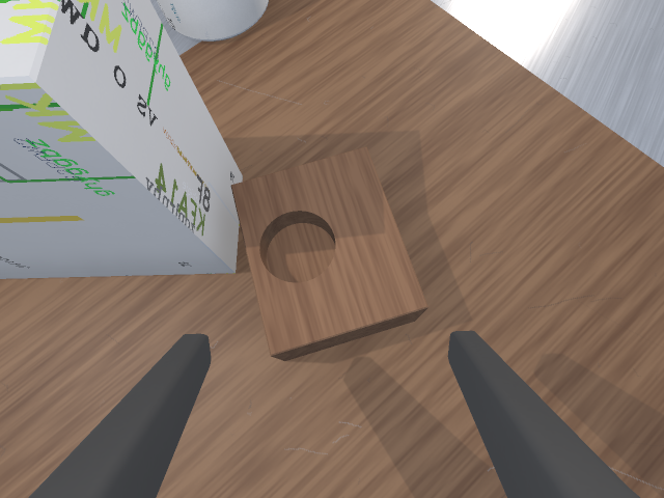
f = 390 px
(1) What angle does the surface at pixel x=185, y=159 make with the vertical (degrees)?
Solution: 0
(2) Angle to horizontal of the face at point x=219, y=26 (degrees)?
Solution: 90
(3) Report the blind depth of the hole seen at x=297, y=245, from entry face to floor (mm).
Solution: 13
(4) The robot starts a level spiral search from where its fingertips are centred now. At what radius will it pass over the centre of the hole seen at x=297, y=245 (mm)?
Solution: 44
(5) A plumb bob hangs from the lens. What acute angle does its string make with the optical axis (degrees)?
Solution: 20
